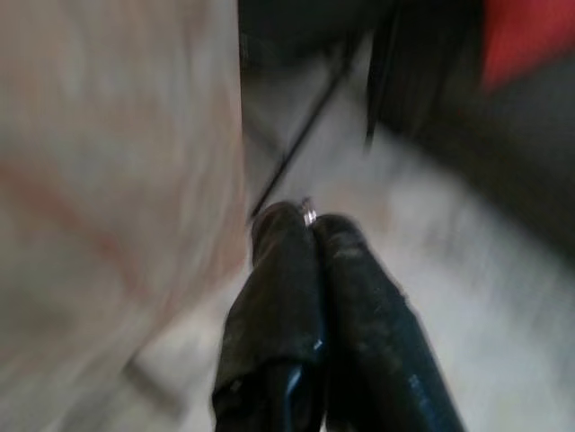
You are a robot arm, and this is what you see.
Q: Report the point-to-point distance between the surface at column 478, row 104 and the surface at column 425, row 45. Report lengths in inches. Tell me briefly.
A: 7.0 inches
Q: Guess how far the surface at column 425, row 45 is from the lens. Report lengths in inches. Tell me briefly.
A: The depth is 31.0 inches.
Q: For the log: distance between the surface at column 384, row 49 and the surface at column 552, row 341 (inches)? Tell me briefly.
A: Approximately 30.1 inches.
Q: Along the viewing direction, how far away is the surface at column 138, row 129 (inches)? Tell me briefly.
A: It's about 8.4 inches away.
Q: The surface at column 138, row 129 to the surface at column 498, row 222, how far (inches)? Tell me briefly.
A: Approximately 35.9 inches.
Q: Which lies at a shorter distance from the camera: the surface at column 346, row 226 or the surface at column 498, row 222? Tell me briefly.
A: Pretty sure it's the surface at column 346, row 226.
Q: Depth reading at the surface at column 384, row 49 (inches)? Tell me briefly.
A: I'd say 32.5 inches.
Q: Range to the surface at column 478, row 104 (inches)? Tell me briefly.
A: Roughly 31.1 inches from the viewpoint.
